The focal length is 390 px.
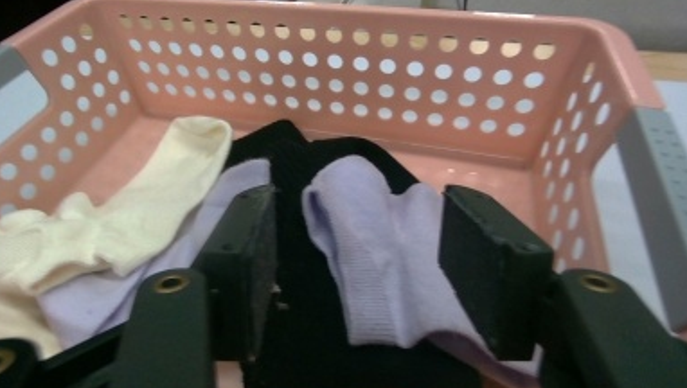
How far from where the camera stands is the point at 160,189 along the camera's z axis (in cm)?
21.2

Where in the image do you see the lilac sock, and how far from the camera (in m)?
[371,250], 0.156 m

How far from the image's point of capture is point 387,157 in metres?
0.213

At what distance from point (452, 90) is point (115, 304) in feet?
0.642

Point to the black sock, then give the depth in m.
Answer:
[308,349], 0.125 m

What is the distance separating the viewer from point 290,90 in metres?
0.241

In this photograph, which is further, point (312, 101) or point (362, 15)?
point (312, 101)

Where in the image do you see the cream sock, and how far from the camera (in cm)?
(117, 216), 19.0 cm

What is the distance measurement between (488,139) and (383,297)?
133 mm

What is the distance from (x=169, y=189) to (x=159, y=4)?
0.359ft

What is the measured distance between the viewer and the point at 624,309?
6.3 centimetres

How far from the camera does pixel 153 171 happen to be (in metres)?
0.226

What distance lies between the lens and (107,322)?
6.34 inches

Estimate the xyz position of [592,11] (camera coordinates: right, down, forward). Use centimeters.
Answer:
(105.9, -77.7, 169.6)

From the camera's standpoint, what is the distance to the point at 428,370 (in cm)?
12.5

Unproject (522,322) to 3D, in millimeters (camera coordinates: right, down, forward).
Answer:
(34, 25, 76)

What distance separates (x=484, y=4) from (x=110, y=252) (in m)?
1.995

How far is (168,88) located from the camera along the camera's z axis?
0.864ft

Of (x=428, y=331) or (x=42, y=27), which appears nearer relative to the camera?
(x=428, y=331)

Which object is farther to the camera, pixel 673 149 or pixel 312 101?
pixel 312 101
